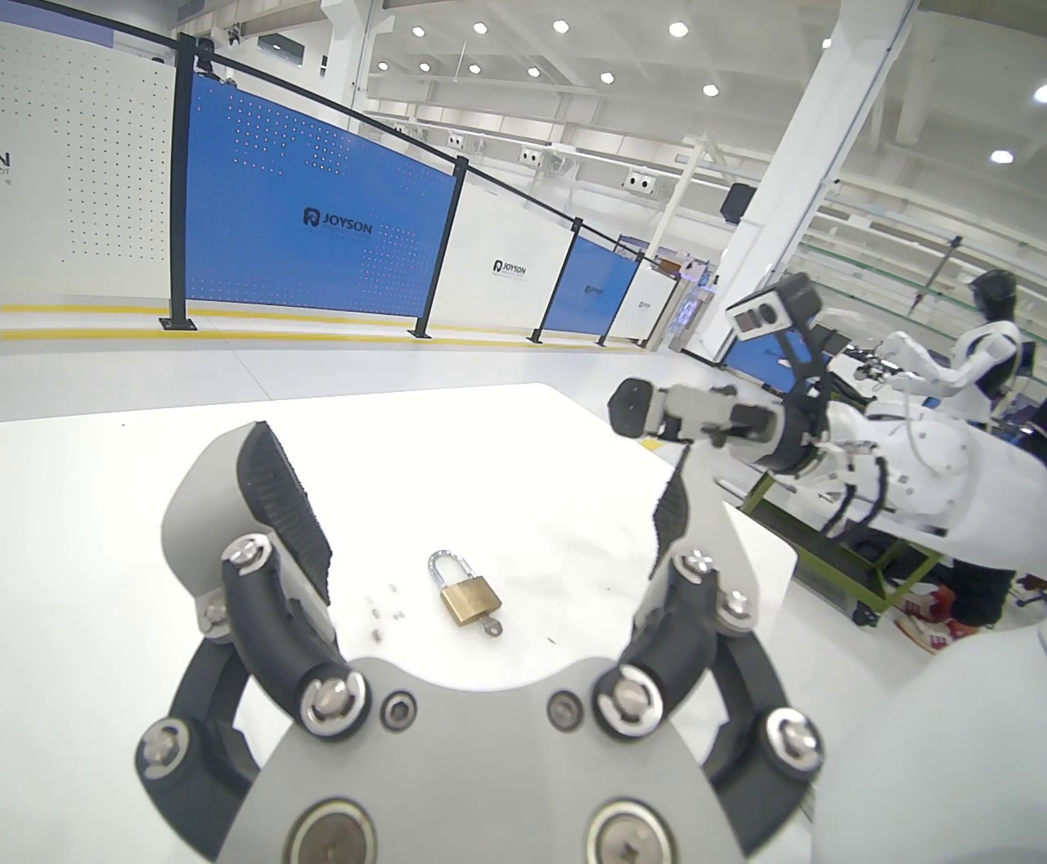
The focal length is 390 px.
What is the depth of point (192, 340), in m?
1.662
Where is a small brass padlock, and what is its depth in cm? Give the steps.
Pixel: (470, 601)
Endpoints: (435, 552), (496, 636)
Size in the image = sqrt((496 - 435)**2 + (636 - 552)**2) = 104 px
Actual size ~ 9.5 cm
Distance from the camera = focal length * actual size / size in the image = 390 * 9.5 / 104 = 35.6 cm
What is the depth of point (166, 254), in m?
1.604
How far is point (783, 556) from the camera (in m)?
0.607
